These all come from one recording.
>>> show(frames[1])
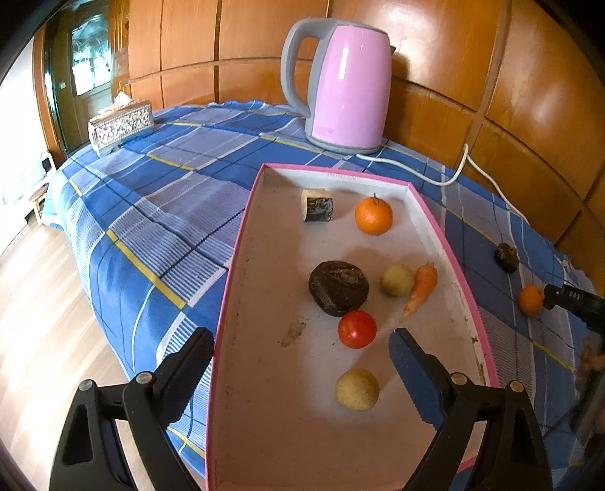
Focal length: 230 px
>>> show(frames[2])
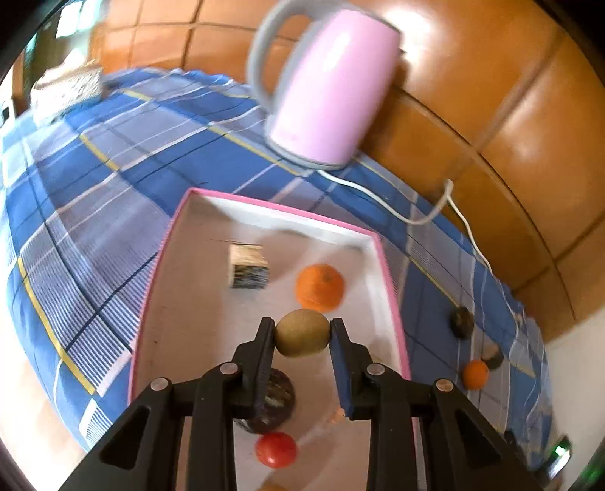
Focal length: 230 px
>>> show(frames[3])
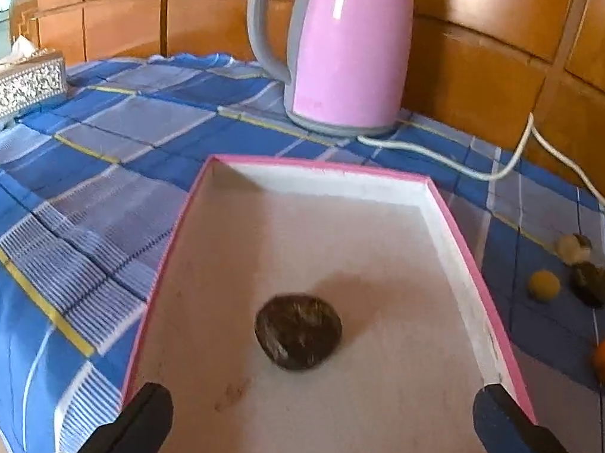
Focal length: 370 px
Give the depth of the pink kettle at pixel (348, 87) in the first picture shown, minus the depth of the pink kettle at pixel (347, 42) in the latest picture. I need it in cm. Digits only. -4.9
